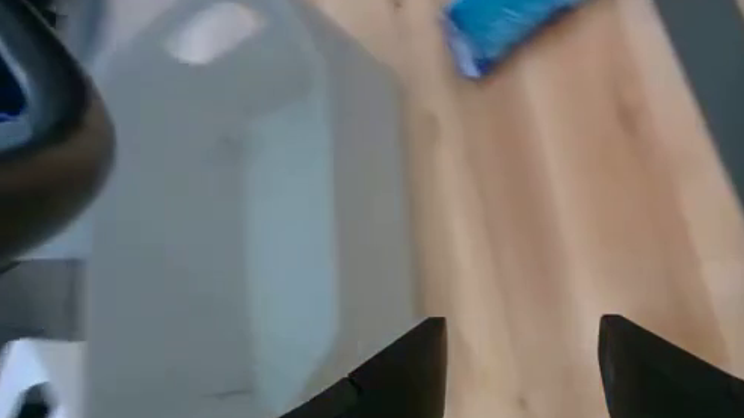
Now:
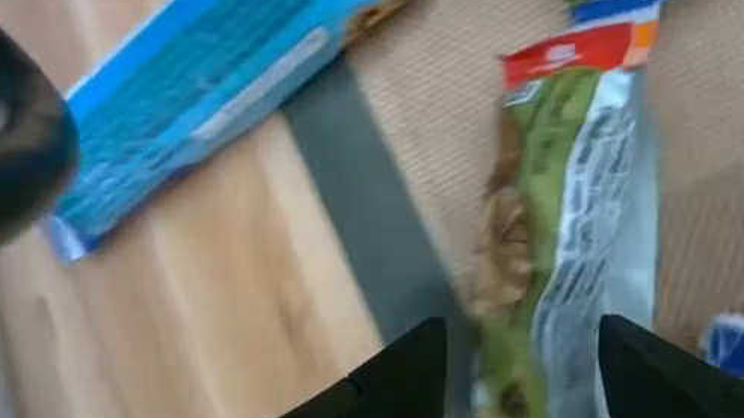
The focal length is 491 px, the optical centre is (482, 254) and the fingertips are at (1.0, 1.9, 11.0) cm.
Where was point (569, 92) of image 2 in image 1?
out of view
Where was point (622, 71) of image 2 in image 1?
out of view
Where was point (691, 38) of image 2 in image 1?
out of view
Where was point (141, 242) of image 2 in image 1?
[514, 70]
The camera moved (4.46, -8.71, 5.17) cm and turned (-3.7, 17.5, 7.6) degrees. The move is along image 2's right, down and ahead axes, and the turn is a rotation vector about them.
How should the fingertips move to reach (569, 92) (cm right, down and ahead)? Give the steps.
Same point in image 1: out of view, so can't triangulate
Depth ≈ 10.5 cm
Right of the camera = (x − centre x) × depth ÷ focal length = (569 − 482) × 10.5 ÷ 491 = 1.9 cm
Down from the camera = (y − centre y) × depth ÷ focal length = (92 − 254) × 10.5 ÷ 491 = -3.5 cm
Offset = (right, down, depth) − fingertips = (1.9, -3.5, 10.5) − (1.0, 1.9, 11.0) = (0.9, -5.4, -0.5) cm
If I closed now, would that point be between the fingertips? no
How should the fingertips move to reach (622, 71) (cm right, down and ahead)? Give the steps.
Same point in image 1: out of view, so can't triangulate
Depth ≈ 10.3 cm
Right of the camera = (x − centre x) × depth ÷ focal length = (622 − 482) × 10.3 ÷ 491 = 2.9 cm
Down from the camera = (y − centre y) × depth ÷ focal length = (71 − 254) × 10.3 ÷ 491 = -3.8 cm
Offset = (right, down, depth) − fingertips = (2.9, -3.8, 10.3) − (1.0, 1.9, 11.0) = (1.9, -5.7, -0.7) cm
If I closed now, would that point be between the fingertips? no
